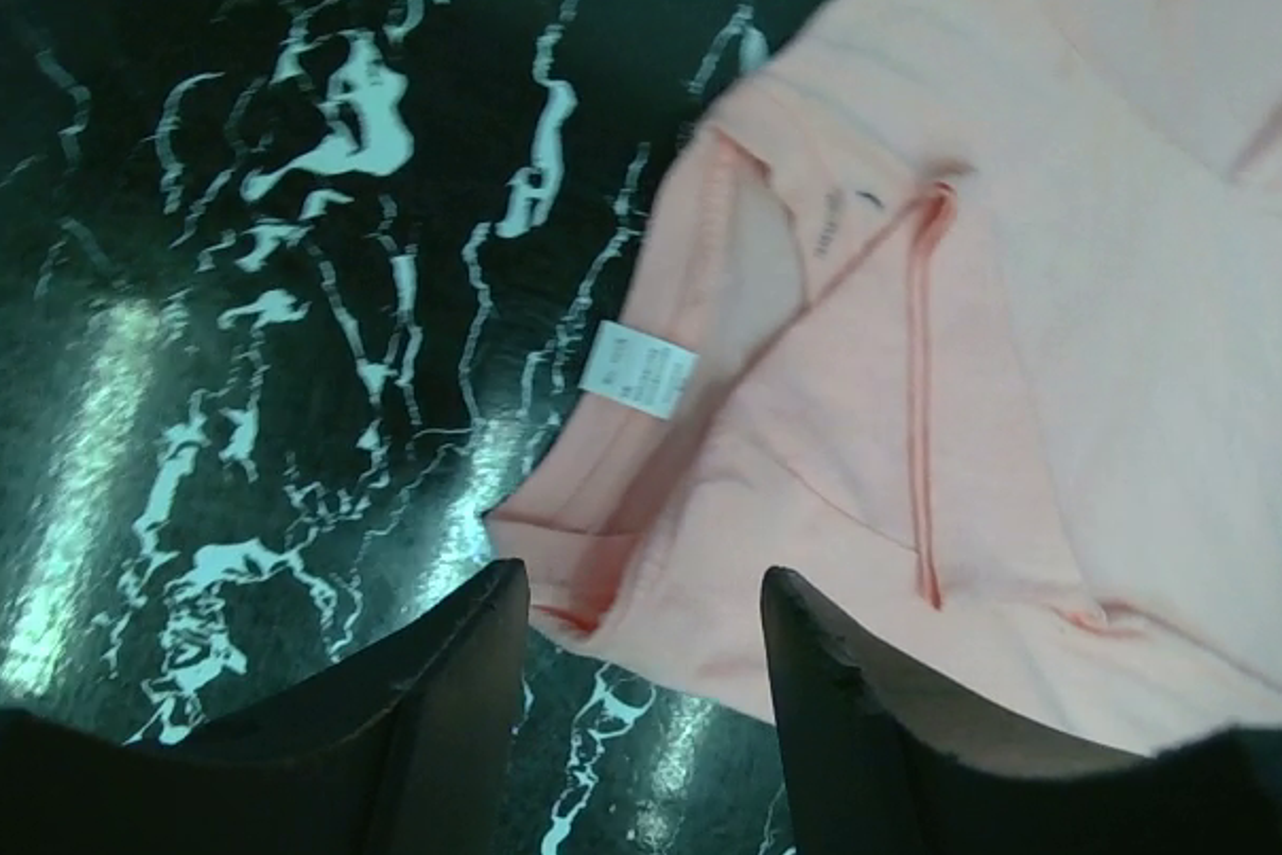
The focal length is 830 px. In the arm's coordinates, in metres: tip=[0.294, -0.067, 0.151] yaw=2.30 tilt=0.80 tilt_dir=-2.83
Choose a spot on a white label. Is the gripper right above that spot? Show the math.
White label: at (635, 370)
Spot straight below the gripper: (486, 483)
Offset right in the image ≈ 0.050 m
Offset up in the image ≈ 0.038 m
Image right, in the arm's axes = (cos(yaw), sin(yaw)) = (cos(2.30), sin(2.30)) = (-0.666, 0.746)
Image up, in the arm's axes = (-sin(yaw), cos(yaw)) = (-0.746, -0.666)
Move = offset right · image right + offset up · image up = 0.050 · (-0.666, 0.746) + 0.038 · (-0.746, -0.666) = (-0.062, 0.012) m
Goal = tip + move = (0.294, -0.067) + (-0.062, 0.012) = (0.232, -0.055) m
Distance to move = √((-0.062)² + 0.012²) = 0.063 m
Lined up (within 0.02 m)? 0.063 ≥ 0.02, so no
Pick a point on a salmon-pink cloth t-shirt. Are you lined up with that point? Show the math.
Salmon-pink cloth t-shirt: at (988, 255)
Spot straight below the gripper: (486, 483)
Offset right in the image ≈ 0.206 m
Offset up in the image ≈ 0.086 m
Image right, in the arm's axes = (cos(yaw), sin(yaw)) = (cos(2.30), sin(2.30)) = (-0.666, 0.746)
Image up, in the arm's axes = (-sin(yaw), cos(yaw)) = (-0.746, -0.666)
Move = offset right · image right + offset up · image up = 0.206 · (-0.666, 0.746) + 0.086 · (-0.746, -0.666) = (-0.201, 0.096) m
Goal = tip + move = (0.294, -0.067) + (-0.201, 0.096) = (0.093, 0.029) m
Distance to move = √((-0.201)² + 0.096²) = 0.223 m
Lined up (within 0.02 m)? 0.223 ≥ 0.02, so no
